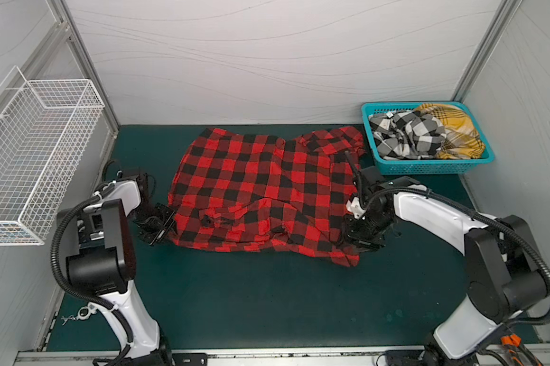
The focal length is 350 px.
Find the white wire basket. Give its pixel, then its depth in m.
(7, 176), 0.701 m
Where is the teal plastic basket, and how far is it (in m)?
(369, 109), 1.179 m
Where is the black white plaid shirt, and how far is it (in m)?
(397, 134), 1.126 m
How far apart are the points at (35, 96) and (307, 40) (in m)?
0.717
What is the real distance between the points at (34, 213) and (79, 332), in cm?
39.4
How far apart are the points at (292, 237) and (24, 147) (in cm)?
66.0
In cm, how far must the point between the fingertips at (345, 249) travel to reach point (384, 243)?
11.2
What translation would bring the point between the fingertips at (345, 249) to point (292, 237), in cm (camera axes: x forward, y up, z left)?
2.9, 2.4, 13.4
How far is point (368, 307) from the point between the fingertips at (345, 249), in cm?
14.6
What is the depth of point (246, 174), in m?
1.102
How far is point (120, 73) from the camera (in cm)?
109.9
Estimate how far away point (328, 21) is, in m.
0.972
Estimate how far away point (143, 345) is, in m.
0.620
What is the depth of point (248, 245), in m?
0.921
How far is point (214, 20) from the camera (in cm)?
96.6
